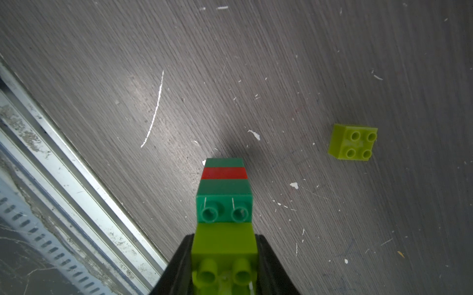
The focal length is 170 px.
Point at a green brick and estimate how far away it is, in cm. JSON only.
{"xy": [352, 141], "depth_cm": 15.8}
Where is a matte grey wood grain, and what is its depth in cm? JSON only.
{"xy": [89, 53], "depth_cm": 15.5}
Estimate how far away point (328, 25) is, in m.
0.149
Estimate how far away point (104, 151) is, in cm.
18.1
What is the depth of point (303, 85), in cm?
16.3
